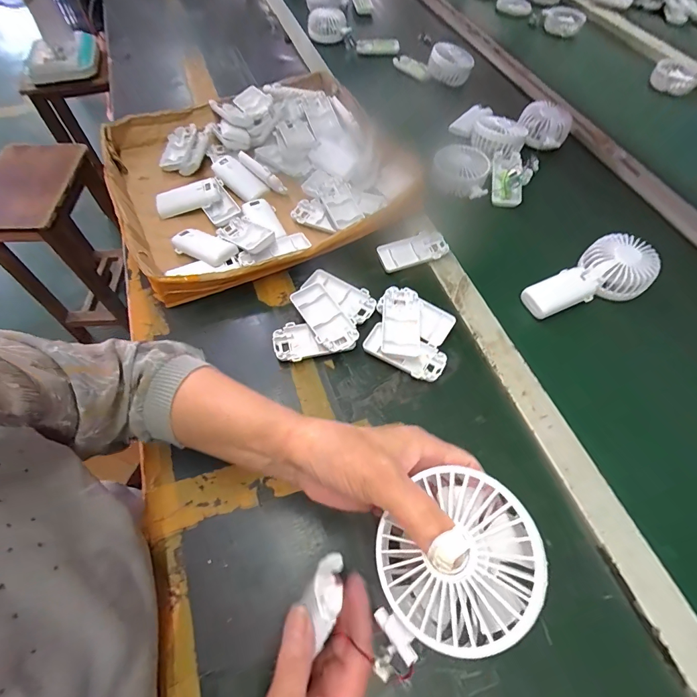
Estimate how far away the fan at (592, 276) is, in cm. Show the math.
Edges: (538, 320), (649, 244)
Real span ≈ 17.8 cm
Span in the image = √((649 - 538)² + (320 - 244)²) = 135 px
Focal length ≈ 370 px
Distance from the camera = focal length · real span / span in the image = 370 · 17.8 / 135 = 48.8 cm
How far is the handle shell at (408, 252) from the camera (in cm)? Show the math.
Edges: (381, 261), (445, 240)
Real span ≈ 9.5 cm
Span in the image = √((445 - 381)² + (261 - 240)²) = 67 px
Distance from the camera = focal length · real span / span in the image = 370 · 9.5 / 67 = 52.5 cm
